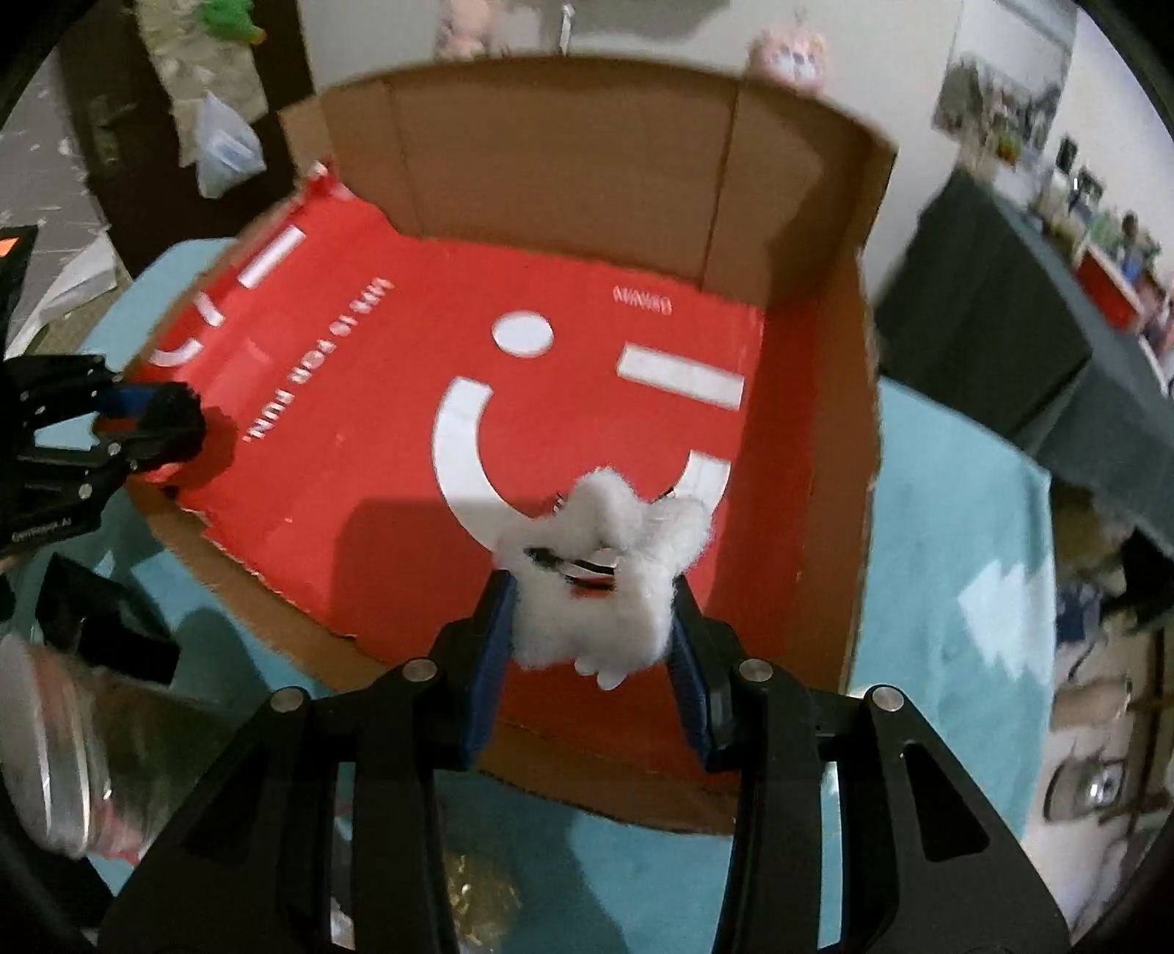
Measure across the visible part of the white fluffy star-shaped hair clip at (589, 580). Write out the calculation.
Actual size ≈ 5.1 cm
Endpoints: (561, 663), (624, 480)
Size in the image = √((624 - 561)² + (663 - 480)²) = 194 px
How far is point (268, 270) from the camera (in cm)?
23.3
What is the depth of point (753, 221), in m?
0.203
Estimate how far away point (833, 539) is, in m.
0.122
